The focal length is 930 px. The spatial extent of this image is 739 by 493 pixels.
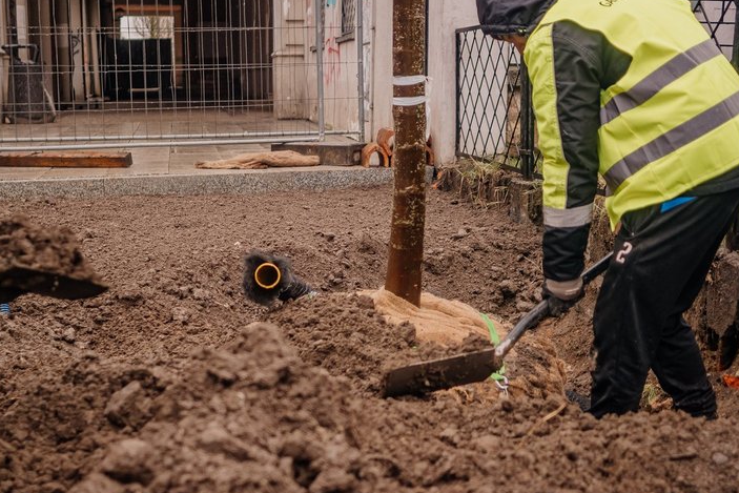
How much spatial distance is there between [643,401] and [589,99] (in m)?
1.71

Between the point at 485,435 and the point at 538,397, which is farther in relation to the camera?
the point at 538,397

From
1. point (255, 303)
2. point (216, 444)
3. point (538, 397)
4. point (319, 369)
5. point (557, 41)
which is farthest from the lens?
point (255, 303)

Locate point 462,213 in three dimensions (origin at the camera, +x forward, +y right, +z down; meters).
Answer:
(6.84, 0.68, -0.24)

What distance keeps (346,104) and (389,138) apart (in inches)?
128

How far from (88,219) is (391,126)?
3.18 meters

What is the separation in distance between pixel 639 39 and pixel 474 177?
4.21 m

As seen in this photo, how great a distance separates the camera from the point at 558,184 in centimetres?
310

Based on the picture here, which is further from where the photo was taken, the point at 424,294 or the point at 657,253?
the point at 424,294

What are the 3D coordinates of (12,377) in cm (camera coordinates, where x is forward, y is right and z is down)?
(356, -138, 51)

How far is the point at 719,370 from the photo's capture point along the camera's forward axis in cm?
414

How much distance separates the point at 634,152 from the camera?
302 cm

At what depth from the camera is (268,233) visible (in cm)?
599

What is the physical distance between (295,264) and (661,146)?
275 centimetres

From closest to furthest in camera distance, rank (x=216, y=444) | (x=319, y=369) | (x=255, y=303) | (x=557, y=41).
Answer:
(x=216, y=444), (x=319, y=369), (x=557, y=41), (x=255, y=303)

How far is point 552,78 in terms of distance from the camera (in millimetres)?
3027

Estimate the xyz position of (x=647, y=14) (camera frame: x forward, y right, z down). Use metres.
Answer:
(3.00, 0.88, -0.74)

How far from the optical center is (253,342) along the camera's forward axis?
2468 millimetres

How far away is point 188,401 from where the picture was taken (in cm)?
228

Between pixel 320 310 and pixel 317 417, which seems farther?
pixel 320 310

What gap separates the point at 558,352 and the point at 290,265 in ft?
4.88

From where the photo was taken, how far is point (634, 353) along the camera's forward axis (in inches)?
124

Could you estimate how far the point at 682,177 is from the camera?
295 cm
